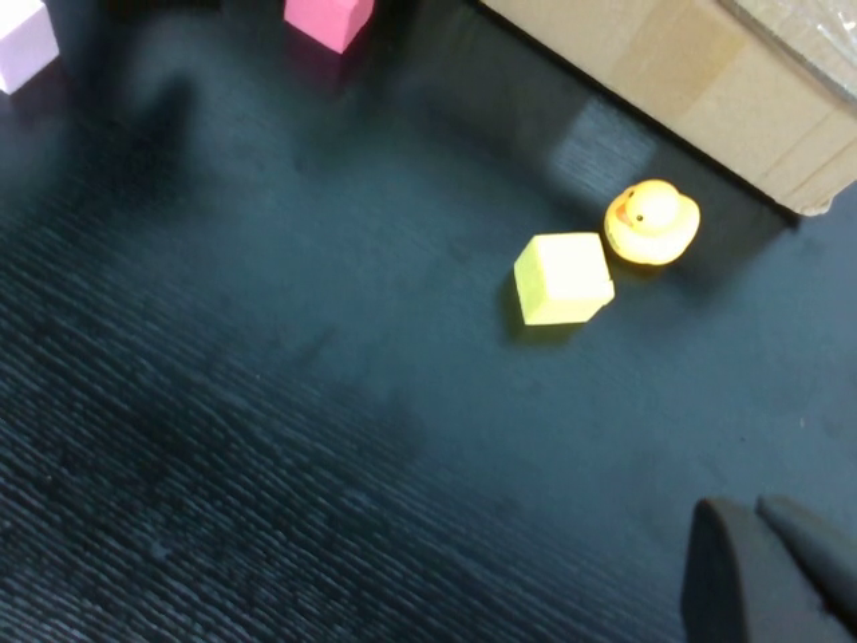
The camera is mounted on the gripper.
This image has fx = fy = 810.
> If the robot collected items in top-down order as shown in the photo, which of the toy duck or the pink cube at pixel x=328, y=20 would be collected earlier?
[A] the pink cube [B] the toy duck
A
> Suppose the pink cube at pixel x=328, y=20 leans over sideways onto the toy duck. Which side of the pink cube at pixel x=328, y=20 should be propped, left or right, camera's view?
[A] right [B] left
A
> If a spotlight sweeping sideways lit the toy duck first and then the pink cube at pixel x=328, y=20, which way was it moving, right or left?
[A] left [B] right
A
